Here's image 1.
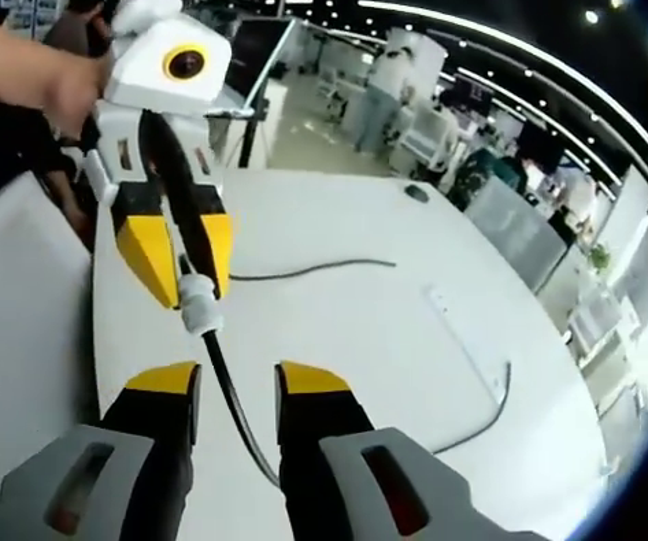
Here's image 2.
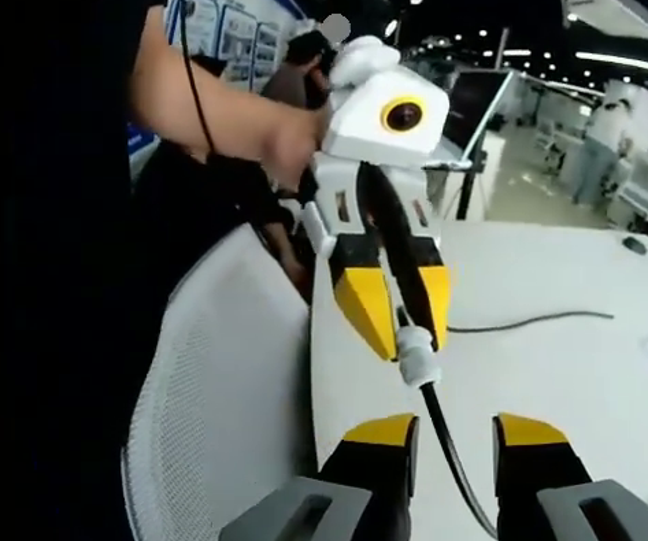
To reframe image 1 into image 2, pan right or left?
Left
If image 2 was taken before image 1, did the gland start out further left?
No
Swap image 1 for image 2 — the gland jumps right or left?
Right
